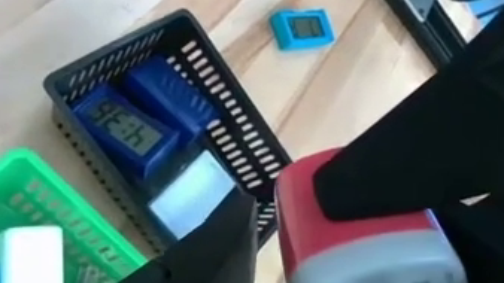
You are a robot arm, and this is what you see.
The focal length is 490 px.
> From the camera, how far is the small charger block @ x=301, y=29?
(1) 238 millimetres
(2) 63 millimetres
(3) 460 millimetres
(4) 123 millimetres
(3)
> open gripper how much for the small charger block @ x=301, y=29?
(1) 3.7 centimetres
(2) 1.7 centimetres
(1)
